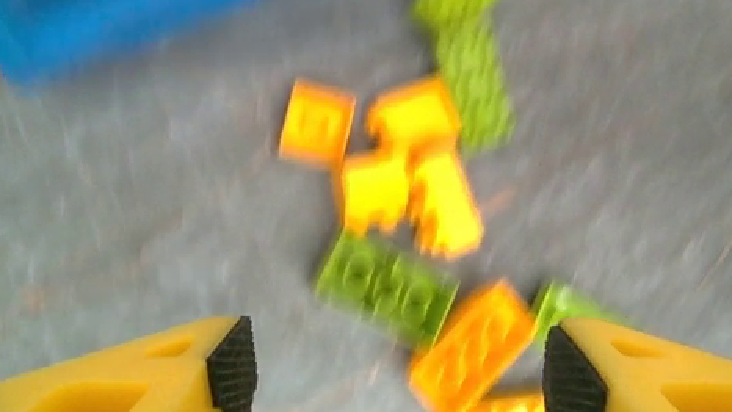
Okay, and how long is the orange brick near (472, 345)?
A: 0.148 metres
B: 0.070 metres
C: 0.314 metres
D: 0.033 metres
B: 0.070 metres
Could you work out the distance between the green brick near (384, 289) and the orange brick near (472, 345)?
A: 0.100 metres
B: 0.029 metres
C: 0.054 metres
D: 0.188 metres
C: 0.054 metres
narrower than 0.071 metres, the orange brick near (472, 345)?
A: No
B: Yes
B: Yes
